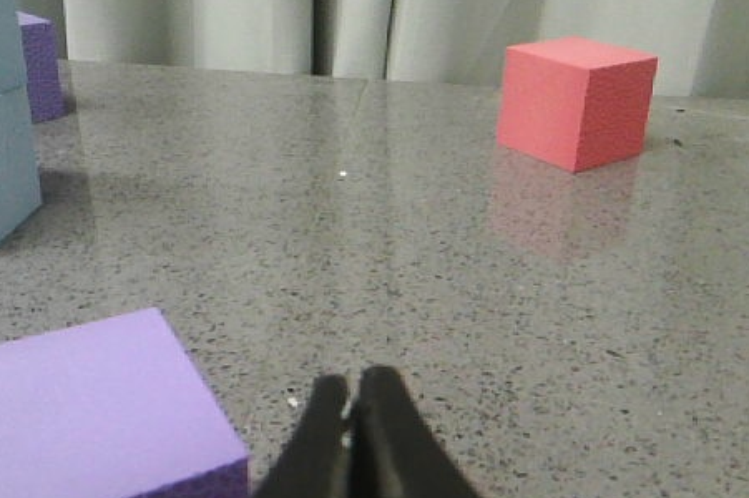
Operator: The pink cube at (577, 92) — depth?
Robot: 45 centimetres
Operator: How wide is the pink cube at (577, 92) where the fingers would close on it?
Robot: 8 centimetres
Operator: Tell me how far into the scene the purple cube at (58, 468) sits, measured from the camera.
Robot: 15 centimetres
